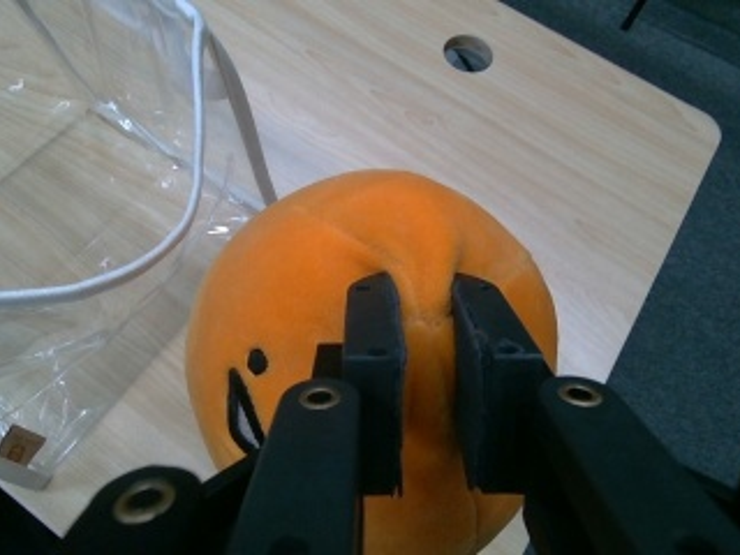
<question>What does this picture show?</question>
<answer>A black two-fingered gripper is at a round orange plush toy on a light wooden table, with a clear plastic bag beside it.</answer>
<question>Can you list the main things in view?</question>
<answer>Orange plush toy, clear plastic bag, table, black gripper</answer>
<question>Tell me which of the bag at column 58, row 174 and the small brown tag at column 21, row 445 sits nearer to the lens.</question>
<answer>small brown tag</answer>
<question>Determine whether the toy at column 292, row 267 is positioned at a distance of less than 7 cm from the camera.</question>
<answer>no</answer>
<question>What distance separates the small brown tag at column 21, row 445 from the toy at column 292, row 267 in cm? Leave out the unit.</question>
<answer>27.6</answer>
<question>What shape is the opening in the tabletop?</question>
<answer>The opening in the tabletop is round.</answer>
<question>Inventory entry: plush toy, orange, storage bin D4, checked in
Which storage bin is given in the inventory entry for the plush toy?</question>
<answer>Bin D4</answer>
